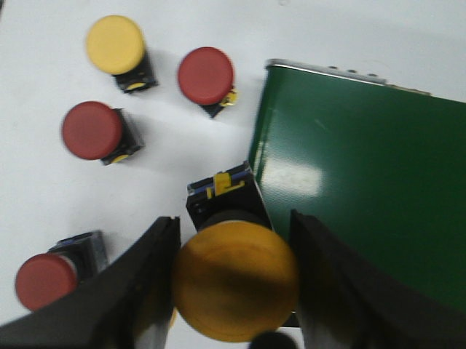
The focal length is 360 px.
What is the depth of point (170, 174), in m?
0.31
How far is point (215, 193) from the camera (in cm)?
14.8
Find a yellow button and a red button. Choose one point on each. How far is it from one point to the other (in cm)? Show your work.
Yellow button: pixel (115, 47), depth ≈ 23.4 cm
Red button: pixel (206, 73), depth ≈ 23.5 cm
Difference in the image plane ≈ 6.1 cm
Depth difference = 23.5 - 23.4 = 0.1 cm
Distance = √(difference in the image plane² + depth difference²) = √(6.1² + 0.1²) = 6.1 cm
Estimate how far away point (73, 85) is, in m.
0.31
